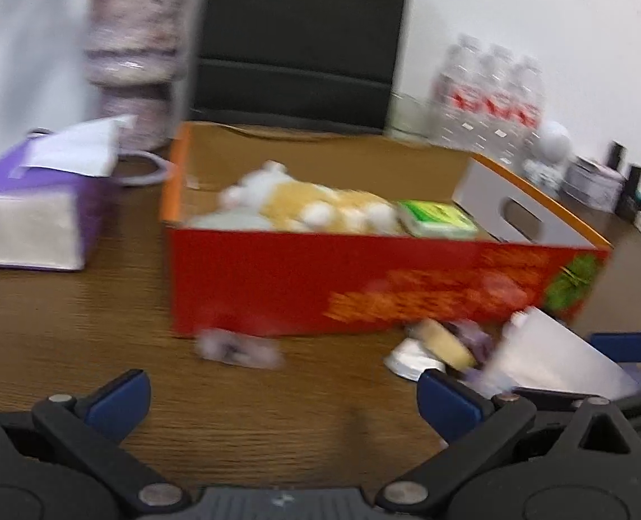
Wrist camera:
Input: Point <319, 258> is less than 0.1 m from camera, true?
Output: No.
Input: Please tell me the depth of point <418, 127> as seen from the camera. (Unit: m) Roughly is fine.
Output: 0.63 m.
